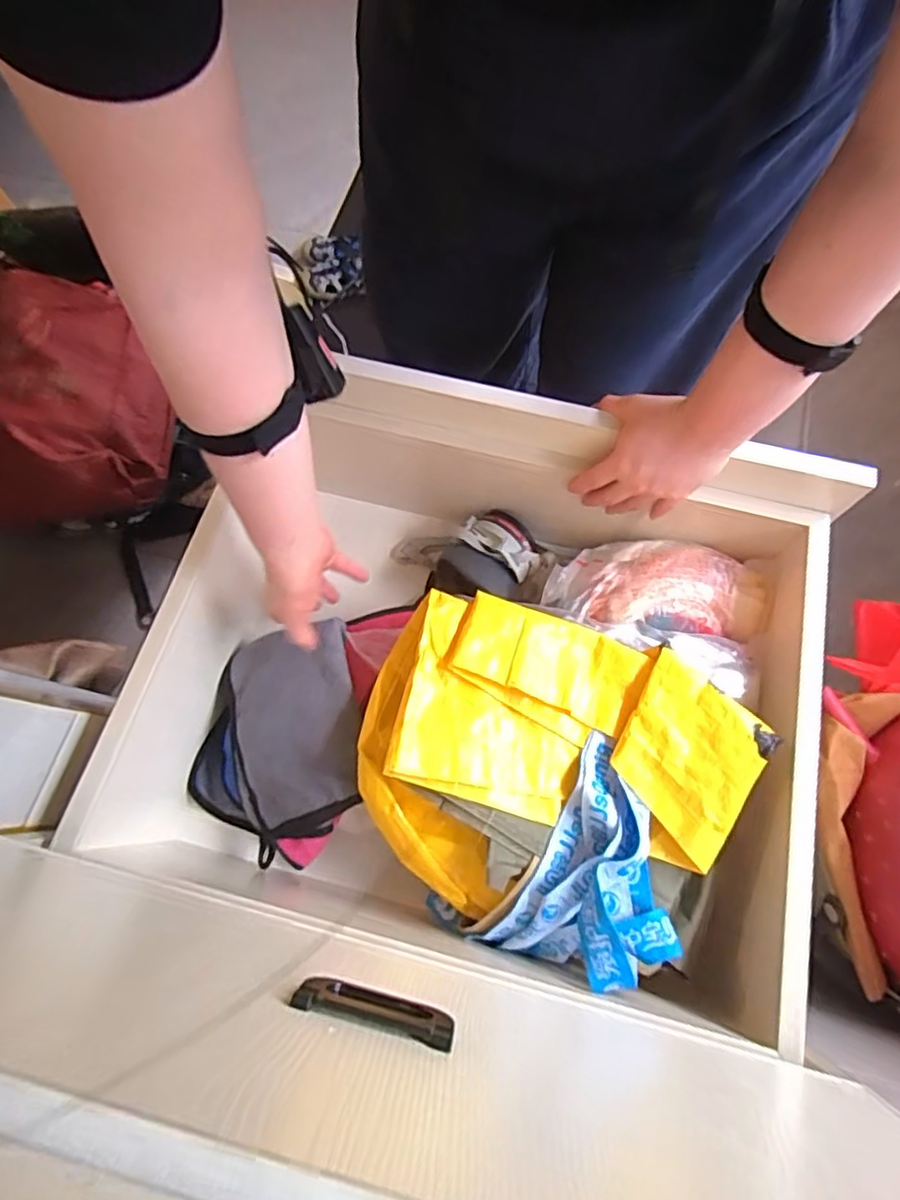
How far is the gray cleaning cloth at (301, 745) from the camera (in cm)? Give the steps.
Endpoints: (278, 632), (308, 865)
Physical span ≈ 23.1 cm
Apparent span = √((308 - 278)² + (865 - 632)²) = 235 px
Focal length ≈ 630 px
Distance = focal length · physical span / apparent span = 630 · 23.1 / 235 = 61.9 cm
